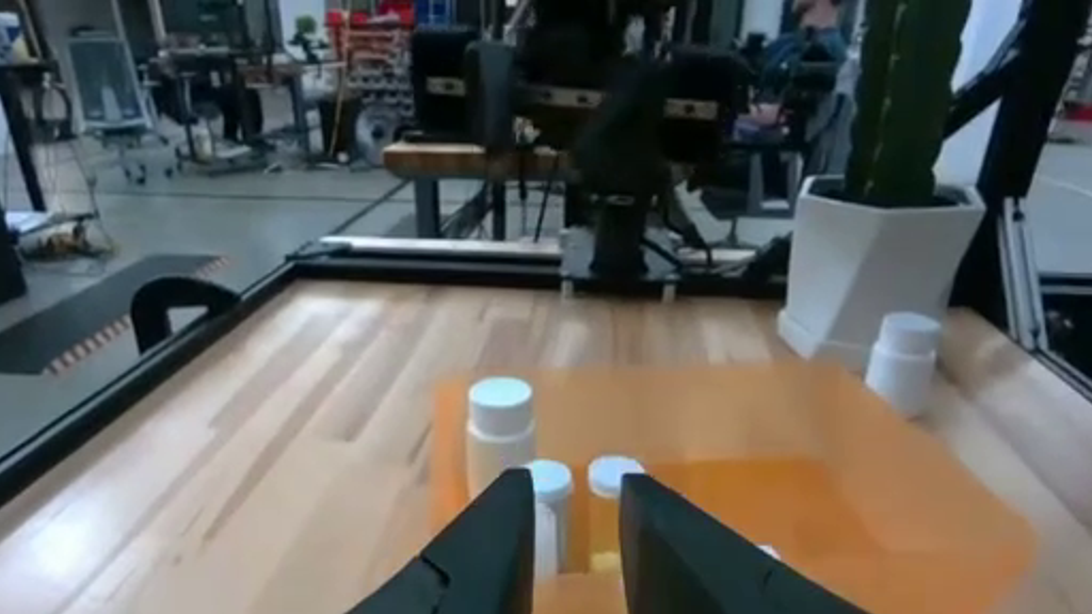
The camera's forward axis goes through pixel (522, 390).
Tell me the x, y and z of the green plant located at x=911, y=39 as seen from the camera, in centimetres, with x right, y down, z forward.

(27.3, -24.6, 47.8)

